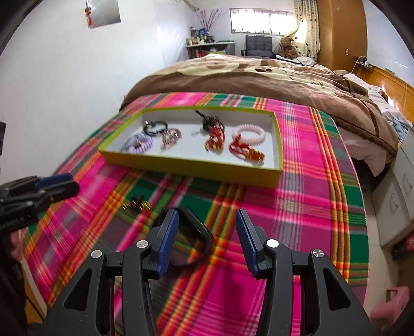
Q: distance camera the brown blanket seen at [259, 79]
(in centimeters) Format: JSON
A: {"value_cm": 69.3}
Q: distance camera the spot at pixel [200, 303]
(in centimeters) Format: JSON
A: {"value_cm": 10.2}
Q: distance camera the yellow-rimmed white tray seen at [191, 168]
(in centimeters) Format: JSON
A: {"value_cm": 18.8}
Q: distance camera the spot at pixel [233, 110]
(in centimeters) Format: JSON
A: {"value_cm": 27.0}
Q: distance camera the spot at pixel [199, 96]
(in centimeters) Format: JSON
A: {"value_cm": 41.0}
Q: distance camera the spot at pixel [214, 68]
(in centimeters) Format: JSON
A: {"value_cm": 85.8}
